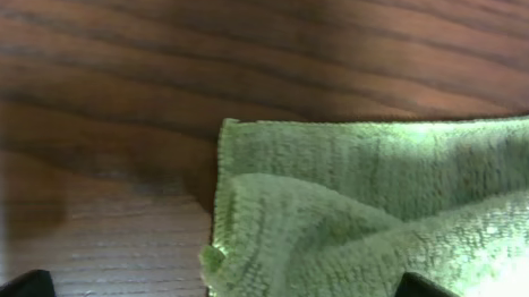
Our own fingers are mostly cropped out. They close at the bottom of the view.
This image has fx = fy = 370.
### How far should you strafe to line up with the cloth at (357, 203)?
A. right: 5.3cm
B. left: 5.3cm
A

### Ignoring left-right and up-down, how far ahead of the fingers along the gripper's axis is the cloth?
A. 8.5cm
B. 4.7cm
B

